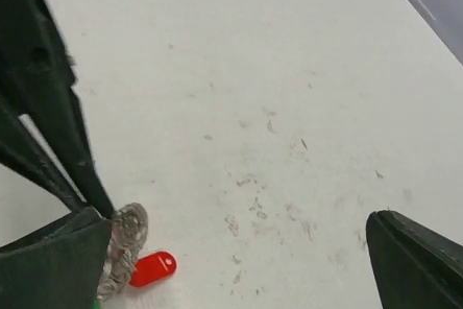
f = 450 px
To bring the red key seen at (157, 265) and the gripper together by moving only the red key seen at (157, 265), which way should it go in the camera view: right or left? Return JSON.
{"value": "right"}
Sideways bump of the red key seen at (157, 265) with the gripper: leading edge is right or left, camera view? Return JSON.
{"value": "left"}
